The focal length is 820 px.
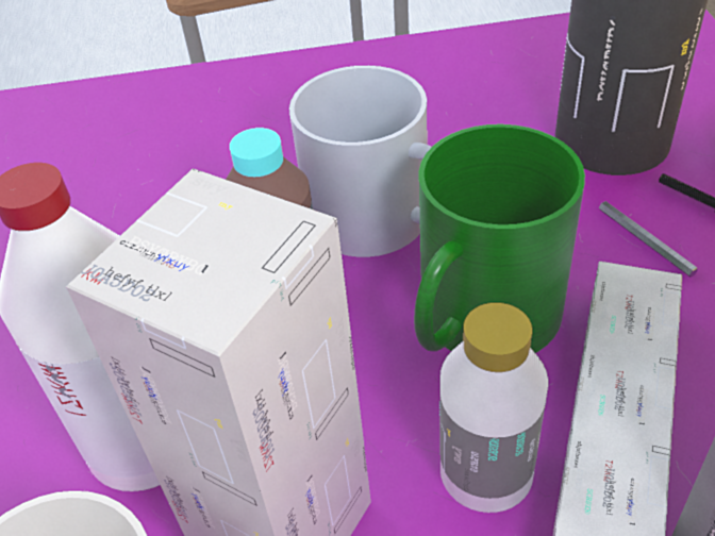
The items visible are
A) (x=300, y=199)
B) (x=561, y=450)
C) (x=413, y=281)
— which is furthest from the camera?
(x=413, y=281)

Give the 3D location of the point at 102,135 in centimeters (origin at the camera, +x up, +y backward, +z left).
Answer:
(11.3, -70.2, 21.8)

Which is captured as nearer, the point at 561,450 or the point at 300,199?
the point at 561,450

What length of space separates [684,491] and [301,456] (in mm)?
223

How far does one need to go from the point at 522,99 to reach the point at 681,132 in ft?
0.424

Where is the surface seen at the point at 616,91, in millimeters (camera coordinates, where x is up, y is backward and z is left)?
(122, -569, -179)

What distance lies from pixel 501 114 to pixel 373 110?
0.142 m

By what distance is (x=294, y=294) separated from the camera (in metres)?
0.286

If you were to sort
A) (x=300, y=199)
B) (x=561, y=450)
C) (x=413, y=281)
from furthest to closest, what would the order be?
(x=413, y=281) → (x=300, y=199) → (x=561, y=450)

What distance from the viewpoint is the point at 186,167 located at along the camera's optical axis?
66.3 cm

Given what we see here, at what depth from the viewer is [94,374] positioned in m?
0.385

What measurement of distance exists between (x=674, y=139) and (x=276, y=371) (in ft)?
1.529

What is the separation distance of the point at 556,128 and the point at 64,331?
422mm

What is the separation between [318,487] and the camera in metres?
0.368

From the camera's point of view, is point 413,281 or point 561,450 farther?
point 413,281

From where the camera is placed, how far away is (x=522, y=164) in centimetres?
49.9

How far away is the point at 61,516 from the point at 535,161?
1.056ft

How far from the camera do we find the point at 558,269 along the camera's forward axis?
0.463 m

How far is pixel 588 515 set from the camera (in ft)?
1.291

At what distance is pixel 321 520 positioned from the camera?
0.386 meters

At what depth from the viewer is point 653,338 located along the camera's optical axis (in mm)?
464

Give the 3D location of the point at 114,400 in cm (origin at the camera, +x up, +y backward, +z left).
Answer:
(-6.5, -40.2, 11.9)
